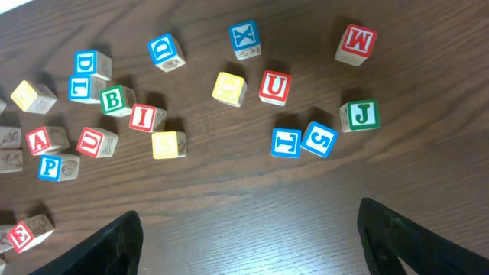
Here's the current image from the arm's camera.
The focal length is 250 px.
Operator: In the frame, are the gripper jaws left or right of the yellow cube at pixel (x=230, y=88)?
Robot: right
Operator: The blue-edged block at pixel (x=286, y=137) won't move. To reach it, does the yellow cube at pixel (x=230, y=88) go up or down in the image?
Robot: down
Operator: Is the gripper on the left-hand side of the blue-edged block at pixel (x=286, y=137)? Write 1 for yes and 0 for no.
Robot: 1
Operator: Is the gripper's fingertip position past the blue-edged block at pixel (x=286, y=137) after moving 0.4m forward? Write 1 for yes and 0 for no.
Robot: 1
